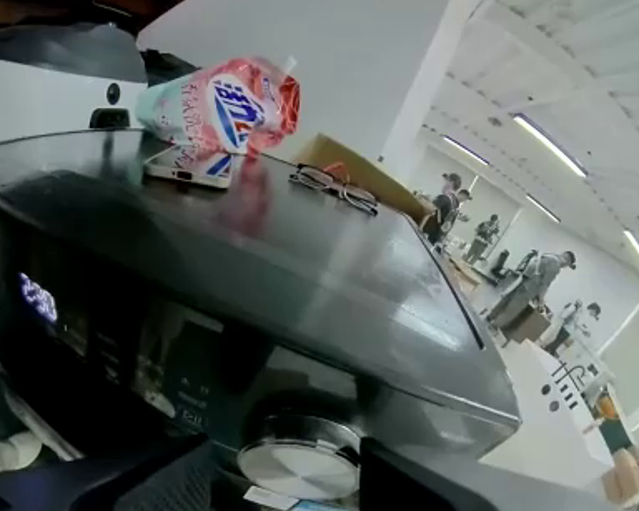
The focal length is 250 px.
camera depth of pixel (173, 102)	34.8cm
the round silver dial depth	8.5cm
